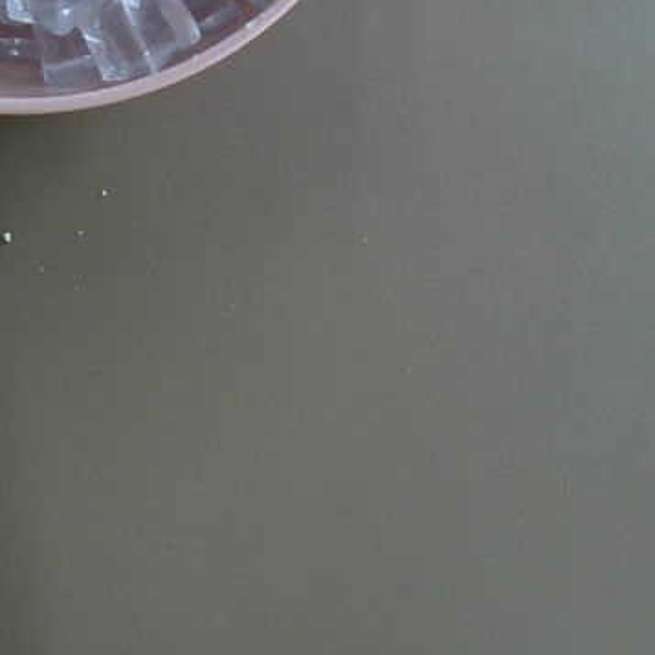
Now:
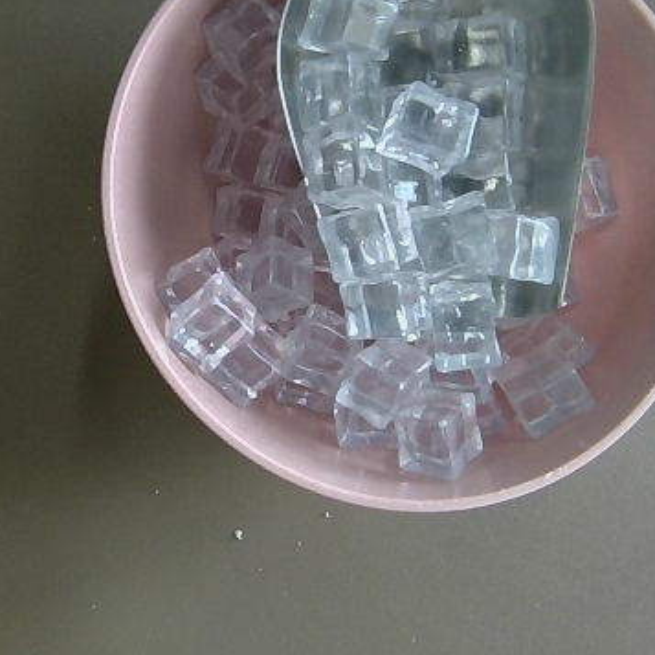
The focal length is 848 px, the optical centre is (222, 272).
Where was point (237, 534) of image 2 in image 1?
[6, 238]
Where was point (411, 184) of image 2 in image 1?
out of view
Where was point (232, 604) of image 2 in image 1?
[19, 313]
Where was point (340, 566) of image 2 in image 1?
[131, 245]
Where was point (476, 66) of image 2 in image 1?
out of view
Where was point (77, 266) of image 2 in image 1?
out of view
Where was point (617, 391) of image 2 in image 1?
out of view
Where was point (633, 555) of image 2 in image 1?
[465, 160]
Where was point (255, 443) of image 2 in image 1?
out of view
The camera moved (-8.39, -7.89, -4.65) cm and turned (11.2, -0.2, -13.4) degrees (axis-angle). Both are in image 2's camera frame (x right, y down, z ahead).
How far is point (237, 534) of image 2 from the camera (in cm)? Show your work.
Match in image 1: (6, 238)
Lens distortion: small
Without the rotation = (6, 238) rotated by (-11.2, 0.2, 13.4) degrees = (2, 354)
Disparity in x = 2 - 237 = -235 px
Pixels from centre = 2 - 222 = -220 px
Depth = (focal length * move right - pixels from centre * move ahead) / disparity = (848 * (-8.39) - (-220) * (-4.65)) / (-235) = (-7114.72 - 1023) / (-235) = -8137.72 / (-235) = 34.6 cm
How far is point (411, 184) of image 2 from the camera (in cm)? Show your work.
Match in image 1: out of view, so can't triangulate
Depth: about 27.8 cm
